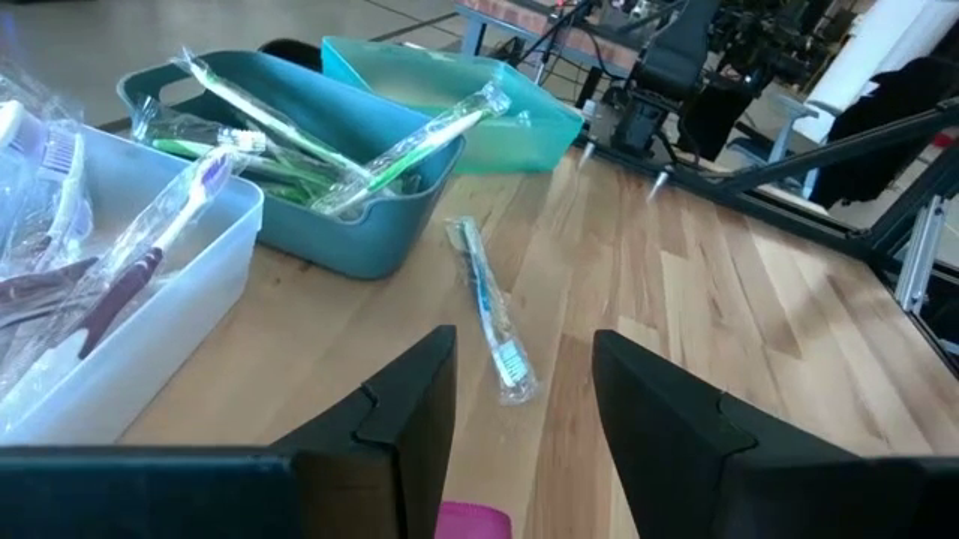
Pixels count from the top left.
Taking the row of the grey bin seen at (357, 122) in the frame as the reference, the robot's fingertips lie below it.
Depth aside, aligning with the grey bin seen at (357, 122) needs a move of 11.5 cm left and 3.6 cm up.
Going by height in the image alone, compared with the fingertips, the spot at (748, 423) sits lower.
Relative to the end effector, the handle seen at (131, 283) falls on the left.
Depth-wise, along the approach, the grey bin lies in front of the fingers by 32.2 cm.
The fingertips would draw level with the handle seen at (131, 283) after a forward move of 10.5 cm.
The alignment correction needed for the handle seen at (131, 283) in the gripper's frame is 16.9 cm left and 2.3 cm down.
